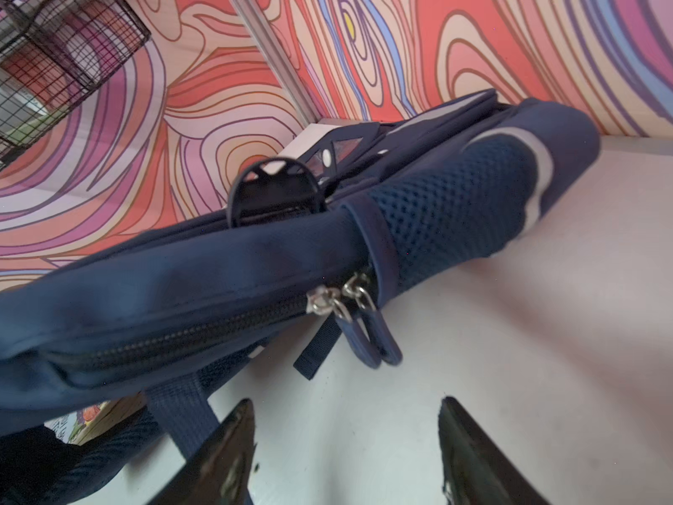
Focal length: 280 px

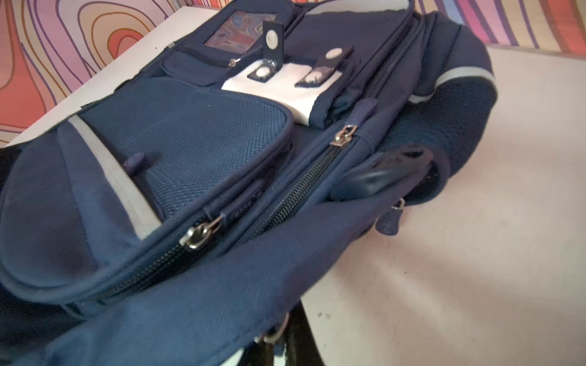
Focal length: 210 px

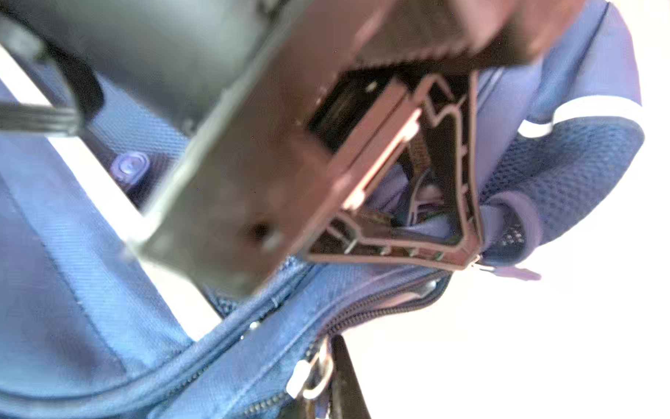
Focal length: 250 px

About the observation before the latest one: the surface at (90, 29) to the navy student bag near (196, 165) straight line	613 mm.
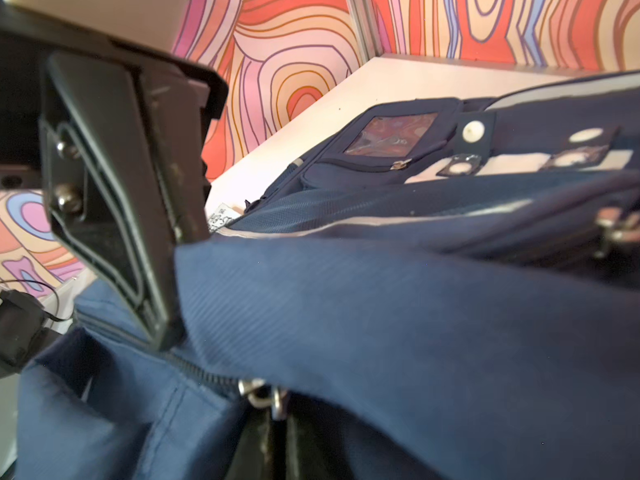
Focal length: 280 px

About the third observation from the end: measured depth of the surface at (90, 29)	469 mm.
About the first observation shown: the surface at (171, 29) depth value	542 mm.
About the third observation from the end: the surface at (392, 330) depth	128 mm.
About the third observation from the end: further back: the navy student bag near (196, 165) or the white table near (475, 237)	The white table.
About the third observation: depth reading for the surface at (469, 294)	132 mm.
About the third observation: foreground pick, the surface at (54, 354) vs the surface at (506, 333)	The surface at (54, 354).
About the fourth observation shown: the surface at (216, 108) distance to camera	127 mm.
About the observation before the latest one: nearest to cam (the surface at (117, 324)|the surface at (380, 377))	The surface at (117, 324).
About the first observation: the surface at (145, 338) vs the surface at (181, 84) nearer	The surface at (145, 338).
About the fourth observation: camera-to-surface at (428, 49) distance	547 mm.
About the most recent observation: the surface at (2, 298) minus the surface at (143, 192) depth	238 mm.
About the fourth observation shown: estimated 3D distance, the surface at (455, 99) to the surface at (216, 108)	351 mm.
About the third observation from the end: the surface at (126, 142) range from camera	154 mm.
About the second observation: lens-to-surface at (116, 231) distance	97 mm.
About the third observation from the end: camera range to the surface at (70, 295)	79 mm.
